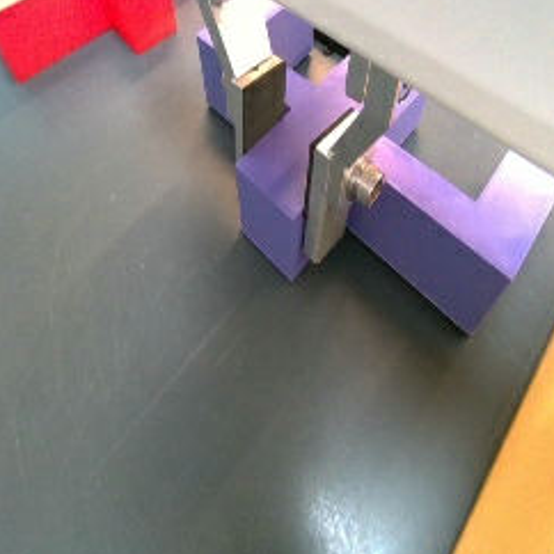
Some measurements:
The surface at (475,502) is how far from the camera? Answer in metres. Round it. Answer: It's roughly 0.12 metres from the lens.
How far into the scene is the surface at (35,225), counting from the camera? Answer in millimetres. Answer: Approximately 164 millimetres.
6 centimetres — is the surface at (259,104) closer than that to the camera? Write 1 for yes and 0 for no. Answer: 0
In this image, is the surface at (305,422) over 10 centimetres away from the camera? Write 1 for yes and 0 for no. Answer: 1
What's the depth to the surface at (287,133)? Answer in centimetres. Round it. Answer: Roughly 15 centimetres from the viewpoint.
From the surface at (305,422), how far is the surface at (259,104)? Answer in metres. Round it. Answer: approx 0.09 metres
